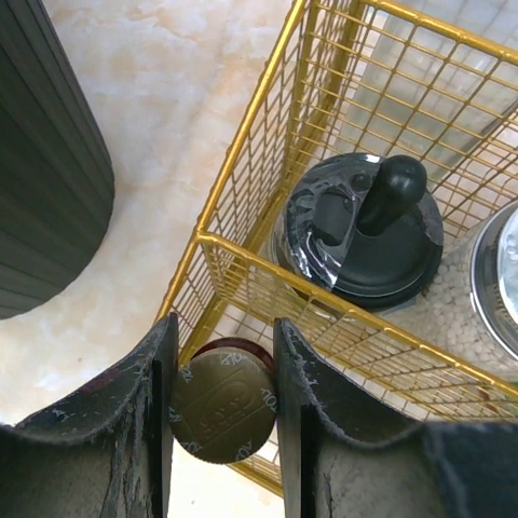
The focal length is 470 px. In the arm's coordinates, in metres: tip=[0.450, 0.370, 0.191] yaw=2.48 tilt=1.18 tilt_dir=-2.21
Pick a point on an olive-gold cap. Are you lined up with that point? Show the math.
Olive-gold cap: pixel (223, 403)
Spot straight below the gripper: (242, 371)
Gap right in the picture ≈ 0.001 m
Gap up in the picture ≈ -0.024 m
Picture right, in the arm's axes = (cos(yaw), sin(yaw)) = (cos(2.48), sin(2.48)) = (-0.789, 0.614)
Picture up, in the arm's axes = (-sin(yaw), cos(yaw)) = (-0.614, -0.789)
Move = gap right × picture right + gap up × picture up = 0.001 × (-0.789, 0.614) + (-0.024) × (-0.614, -0.789) = (0.014, 0.020) m
Target = tip + move = (0.450, 0.370) + (0.014, 0.020) = (0.464, 0.390) m
Distance to move = √(0.014² + 0.020²) = 0.024 m
Lined up (within 0.02 m)? 0.024 ≥ 0.02, so no
